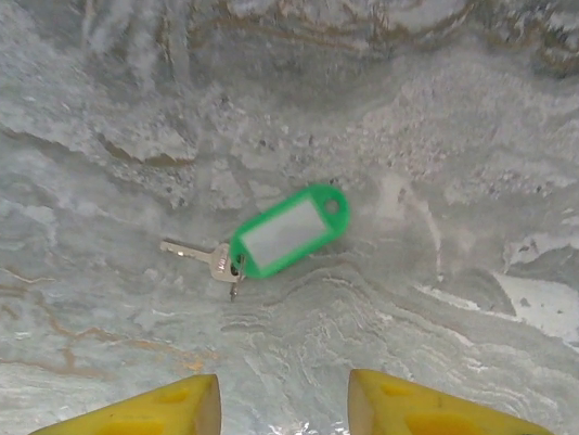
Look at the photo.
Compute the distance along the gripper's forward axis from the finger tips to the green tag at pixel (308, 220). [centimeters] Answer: Close to 7.8 centimeters.
